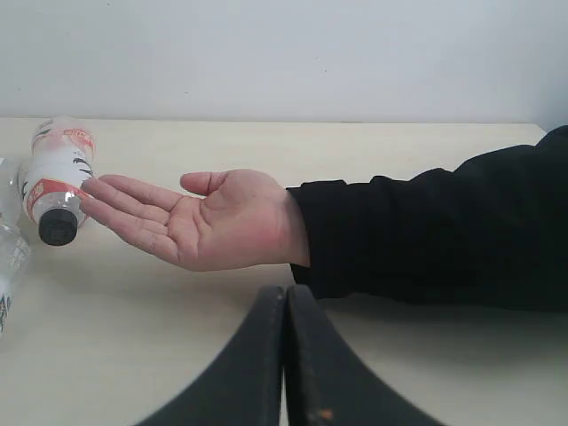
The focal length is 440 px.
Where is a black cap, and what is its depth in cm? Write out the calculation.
Pixel: (58, 222)
Endpoints: (58, 209), (58, 245)
Span in the image = 245 - 209 = 36 px
Real span: about 3.2 cm
Depth = focal length * real span / span in the image = 440 * 3.2 / 36 = 39.1 cm
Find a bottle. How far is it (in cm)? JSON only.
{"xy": [58, 168], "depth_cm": 41.9}
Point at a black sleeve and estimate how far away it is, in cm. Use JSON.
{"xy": [474, 234], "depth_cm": 28.2}
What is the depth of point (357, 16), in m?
0.603
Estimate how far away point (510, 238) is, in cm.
27.8
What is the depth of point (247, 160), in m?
0.582
